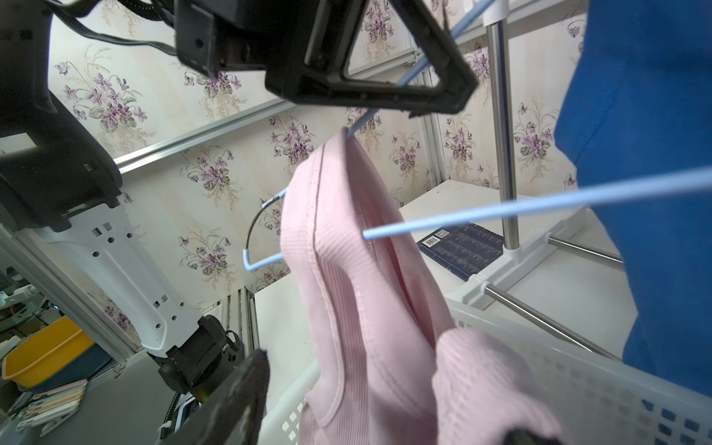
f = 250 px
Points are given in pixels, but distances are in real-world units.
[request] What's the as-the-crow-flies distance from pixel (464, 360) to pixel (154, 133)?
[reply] roughly 72.2 cm
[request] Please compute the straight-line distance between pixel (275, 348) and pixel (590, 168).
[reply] Roughly 52.0 cm in a straight line.
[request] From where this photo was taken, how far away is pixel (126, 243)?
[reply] 30.6 cm from the camera.
